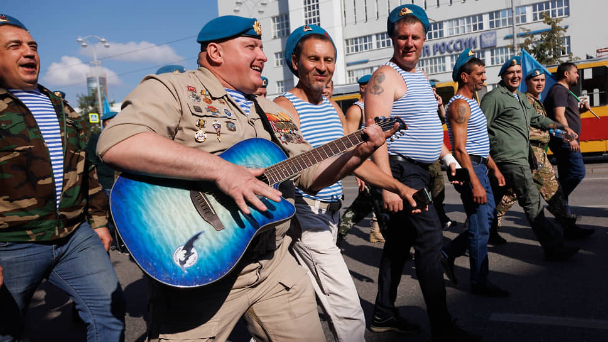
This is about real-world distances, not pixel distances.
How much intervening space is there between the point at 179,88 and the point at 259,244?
68cm

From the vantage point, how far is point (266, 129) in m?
2.14

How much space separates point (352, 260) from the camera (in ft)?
18.5

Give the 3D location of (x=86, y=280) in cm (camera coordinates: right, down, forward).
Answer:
(-116, 58, 254)

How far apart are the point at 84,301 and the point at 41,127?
954 millimetres

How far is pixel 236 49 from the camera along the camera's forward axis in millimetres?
2021

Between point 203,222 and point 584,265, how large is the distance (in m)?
4.34

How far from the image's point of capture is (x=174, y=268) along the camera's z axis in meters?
1.59

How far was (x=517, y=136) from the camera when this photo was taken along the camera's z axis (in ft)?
16.0

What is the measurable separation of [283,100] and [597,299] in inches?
116

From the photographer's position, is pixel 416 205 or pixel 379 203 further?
pixel 379 203

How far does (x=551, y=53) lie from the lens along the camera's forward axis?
83.1 feet

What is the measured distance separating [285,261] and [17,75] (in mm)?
1781

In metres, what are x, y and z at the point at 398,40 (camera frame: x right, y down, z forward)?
(0.65, -0.90, 3.29)

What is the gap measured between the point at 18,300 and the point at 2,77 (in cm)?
118

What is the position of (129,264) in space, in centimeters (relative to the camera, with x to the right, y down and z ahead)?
(-228, 122, 624)

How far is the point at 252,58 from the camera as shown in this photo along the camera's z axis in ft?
6.72

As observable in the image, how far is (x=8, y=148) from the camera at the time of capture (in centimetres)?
240

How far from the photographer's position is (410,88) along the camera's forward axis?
318 centimetres

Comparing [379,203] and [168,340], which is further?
[379,203]

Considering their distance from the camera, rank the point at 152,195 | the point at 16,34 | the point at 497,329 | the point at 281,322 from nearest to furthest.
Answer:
the point at 152,195 < the point at 281,322 < the point at 16,34 < the point at 497,329

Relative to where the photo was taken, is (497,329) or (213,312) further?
(497,329)

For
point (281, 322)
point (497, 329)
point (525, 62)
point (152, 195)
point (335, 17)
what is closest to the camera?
point (152, 195)
